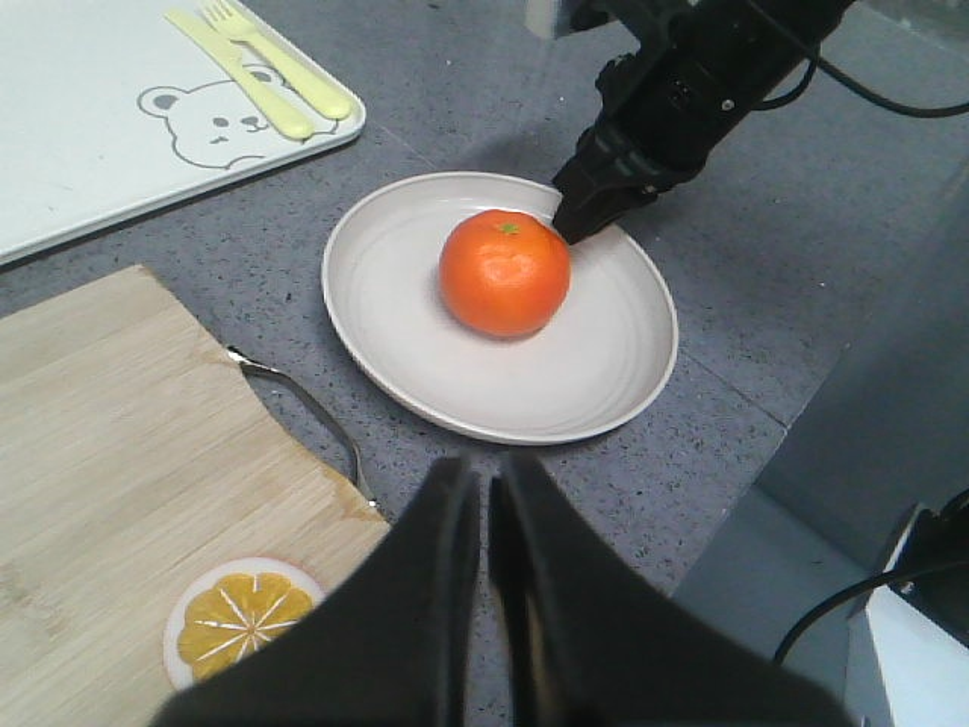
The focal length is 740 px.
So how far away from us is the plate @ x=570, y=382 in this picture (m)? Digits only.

0.408

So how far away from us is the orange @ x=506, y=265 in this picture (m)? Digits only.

0.385

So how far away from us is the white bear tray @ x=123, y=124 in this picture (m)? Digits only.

0.461

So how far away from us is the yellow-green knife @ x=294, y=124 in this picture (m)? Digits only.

0.490

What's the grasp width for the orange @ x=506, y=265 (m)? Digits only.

0.071

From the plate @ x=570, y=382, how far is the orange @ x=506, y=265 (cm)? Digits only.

7.6

